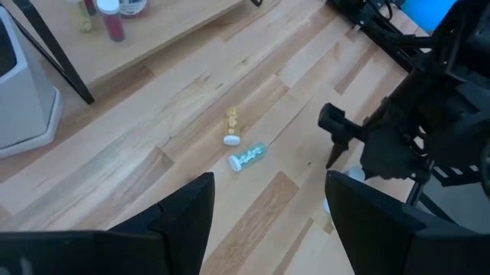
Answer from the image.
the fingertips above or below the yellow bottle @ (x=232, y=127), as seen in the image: below
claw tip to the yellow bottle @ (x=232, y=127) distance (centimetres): 32.2
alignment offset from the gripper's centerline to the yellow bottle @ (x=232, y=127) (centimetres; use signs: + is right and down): -3.7, 7.0
